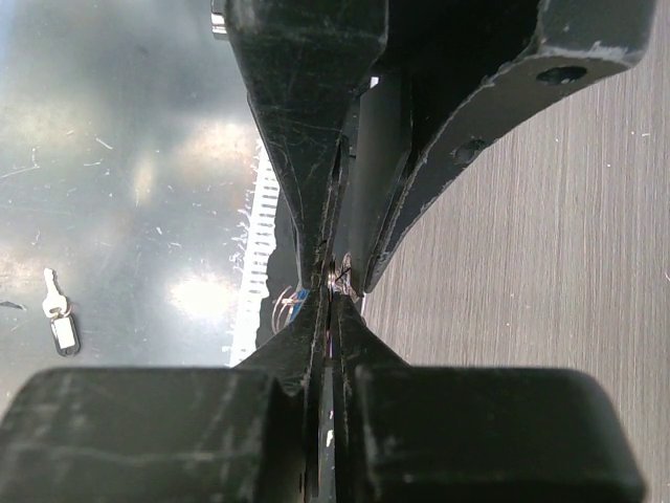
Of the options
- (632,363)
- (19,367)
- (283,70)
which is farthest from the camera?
(632,363)

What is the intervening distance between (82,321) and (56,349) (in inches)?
1.50

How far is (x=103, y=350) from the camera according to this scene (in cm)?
44.4

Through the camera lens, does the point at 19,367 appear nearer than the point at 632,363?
Yes

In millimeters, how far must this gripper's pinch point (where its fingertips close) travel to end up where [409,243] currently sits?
343

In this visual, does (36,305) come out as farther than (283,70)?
Yes

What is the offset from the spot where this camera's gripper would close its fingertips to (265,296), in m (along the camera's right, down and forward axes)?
(-0.077, 0.032, 0.311)

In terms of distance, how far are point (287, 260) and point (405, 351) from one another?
0.17 m

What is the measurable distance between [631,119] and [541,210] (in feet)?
0.57

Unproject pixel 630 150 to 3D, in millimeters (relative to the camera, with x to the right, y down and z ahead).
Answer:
(369, -126, 509)

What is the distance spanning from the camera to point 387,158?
116 mm

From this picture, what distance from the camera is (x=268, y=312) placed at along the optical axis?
0.46 m

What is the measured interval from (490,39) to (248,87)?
0.04 metres

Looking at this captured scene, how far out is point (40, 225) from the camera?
17.90 inches

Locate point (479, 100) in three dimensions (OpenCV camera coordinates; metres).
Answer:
(0.027, -0.029, 0.077)

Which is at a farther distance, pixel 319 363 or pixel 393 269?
pixel 393 269

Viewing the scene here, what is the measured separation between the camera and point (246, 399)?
3.4cm

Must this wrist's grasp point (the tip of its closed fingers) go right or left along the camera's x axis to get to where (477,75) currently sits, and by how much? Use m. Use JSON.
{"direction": "right", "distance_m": 0.028}

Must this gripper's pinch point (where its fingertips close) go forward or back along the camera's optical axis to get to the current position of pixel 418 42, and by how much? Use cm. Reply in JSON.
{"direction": "back", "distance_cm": 5.4}

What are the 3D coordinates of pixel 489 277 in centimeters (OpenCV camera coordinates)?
(17.9, 3.1, 48.1)

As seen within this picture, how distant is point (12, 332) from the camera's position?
0.44m

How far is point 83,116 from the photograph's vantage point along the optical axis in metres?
0.47

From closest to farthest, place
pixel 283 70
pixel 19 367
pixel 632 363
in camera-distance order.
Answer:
pixel 283 70 < pixel 19 367 < pixel 632 363

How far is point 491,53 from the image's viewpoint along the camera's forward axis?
0.07 m

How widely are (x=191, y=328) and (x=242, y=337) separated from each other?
5.8cm

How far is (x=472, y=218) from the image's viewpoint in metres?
0.49

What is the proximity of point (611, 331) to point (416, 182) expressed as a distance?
1.624 ft
